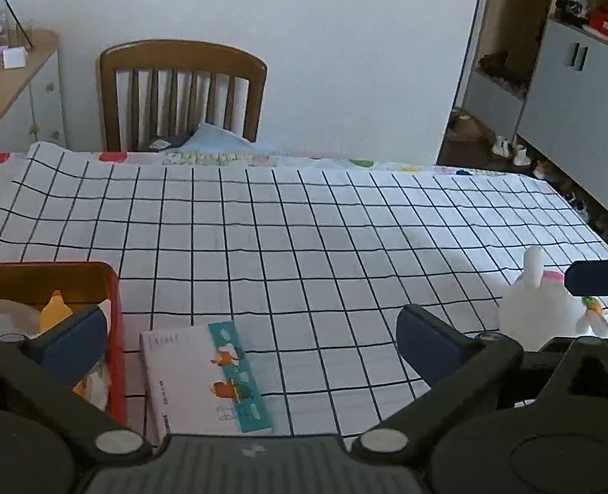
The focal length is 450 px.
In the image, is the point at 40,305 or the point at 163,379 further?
the point at 40,305

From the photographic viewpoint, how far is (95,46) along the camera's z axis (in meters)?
1.061

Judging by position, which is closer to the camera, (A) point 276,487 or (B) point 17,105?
(A) point 276,487

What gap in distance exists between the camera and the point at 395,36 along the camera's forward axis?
4.201ft

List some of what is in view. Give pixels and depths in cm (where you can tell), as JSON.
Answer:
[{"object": "white rabbit toy", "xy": [537, 311], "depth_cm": 40.1}, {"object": "checked tablecloth", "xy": [316, 233], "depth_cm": 55.7}, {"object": "teal strip", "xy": [250, 394], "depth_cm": 34.0}, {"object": "yellow soft toy", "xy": [55, 308]}, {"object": "open red tin", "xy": [116, 330]}, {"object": "wooden chair", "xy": [184, 88], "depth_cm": 116.6}]

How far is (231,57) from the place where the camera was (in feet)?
3.478

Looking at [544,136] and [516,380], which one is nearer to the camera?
[516,380]

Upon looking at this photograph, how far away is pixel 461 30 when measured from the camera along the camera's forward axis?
131.7 centimetres

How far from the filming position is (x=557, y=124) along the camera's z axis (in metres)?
2.299

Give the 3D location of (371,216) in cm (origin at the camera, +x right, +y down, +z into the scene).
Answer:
(9.1, -4.0, 60.6)

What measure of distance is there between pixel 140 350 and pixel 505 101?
2.959 metres

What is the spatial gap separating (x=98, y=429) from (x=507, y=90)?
3140 mm

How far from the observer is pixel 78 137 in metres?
1.212

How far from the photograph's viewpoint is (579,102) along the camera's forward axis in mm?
2092

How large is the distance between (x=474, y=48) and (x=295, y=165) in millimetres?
2828

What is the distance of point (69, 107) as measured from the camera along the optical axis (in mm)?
1144

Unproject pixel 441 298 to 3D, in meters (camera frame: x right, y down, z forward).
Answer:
(0.157, 0.061, 0.498)

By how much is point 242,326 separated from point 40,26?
108.4cm
